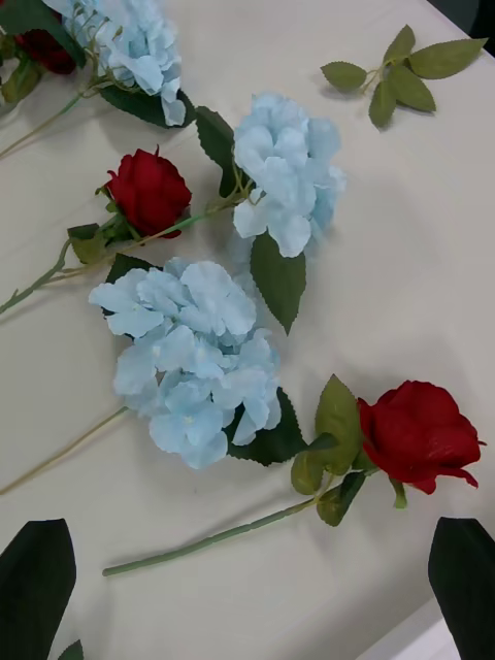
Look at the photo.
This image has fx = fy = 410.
When the spot at pixel column 472, row 556 and the spot at pixel column 151, row 473 are compared by camera distance, the farther is the spot at pixel column 151, row 473.
In camera coordinates, the spot at pixel column 403, row 564 has a depth of 30.2 cm.
From where the picture was taken, the spot at pixel column 137, row 563 is about 33.0 cm away.
The depth gap between the spot at pixel column 388, row 564 and the farther spot at pixel column 377, row 226 is 7.1 cm.
The spot at pixel column 312, row 261 and the spot at pixel column 137, row 563 are 30.1 cm apart.
In camera coordinates, the spot at pixel column 312, row 261 has a depth of 37.5 cm.
